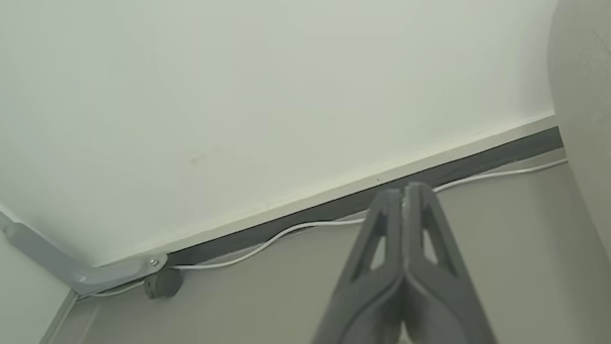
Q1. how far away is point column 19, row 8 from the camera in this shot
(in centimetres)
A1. 73.8 cm

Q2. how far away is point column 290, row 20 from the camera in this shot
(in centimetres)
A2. 69.1 cm

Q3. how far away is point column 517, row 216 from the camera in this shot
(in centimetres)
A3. 70.3 cm

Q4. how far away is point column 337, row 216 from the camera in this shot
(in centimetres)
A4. 92.0 cm

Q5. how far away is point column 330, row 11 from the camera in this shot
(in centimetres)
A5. 67.4 cm

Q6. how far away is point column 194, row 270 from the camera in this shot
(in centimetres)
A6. 104.0 cm

